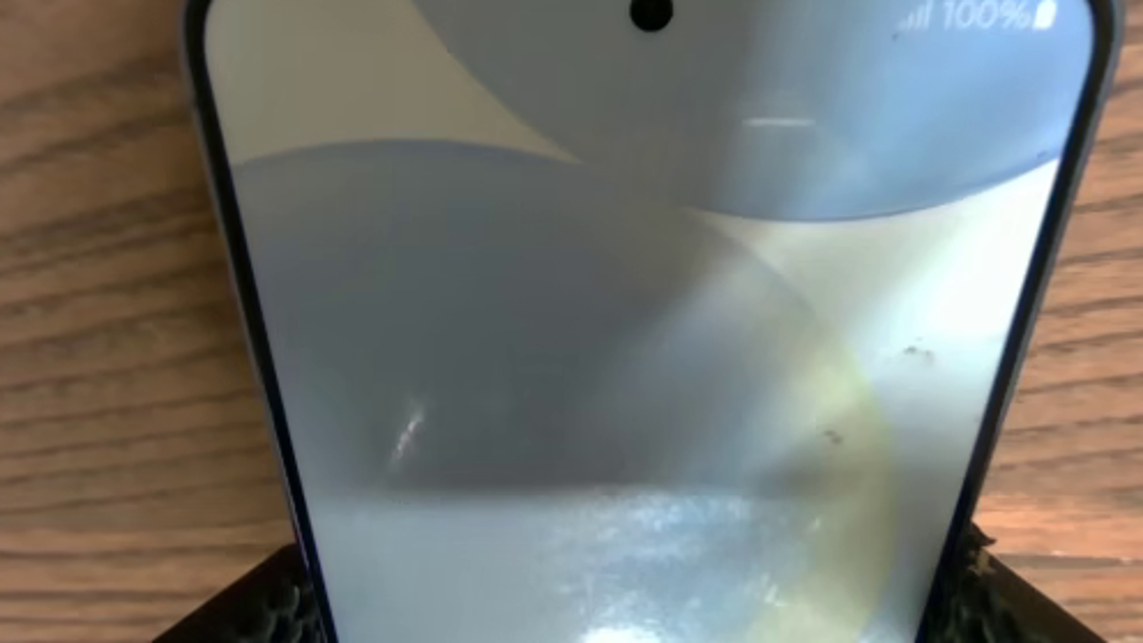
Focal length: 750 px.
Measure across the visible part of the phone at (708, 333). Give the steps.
Real span ≈ 7.6 cm
Endpoints: (247, 333), (1026, 333)
Span in pixels = 1026 - 247 = 779 px
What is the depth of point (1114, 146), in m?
0.093
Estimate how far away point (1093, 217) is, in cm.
9.7
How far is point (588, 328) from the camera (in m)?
0.073
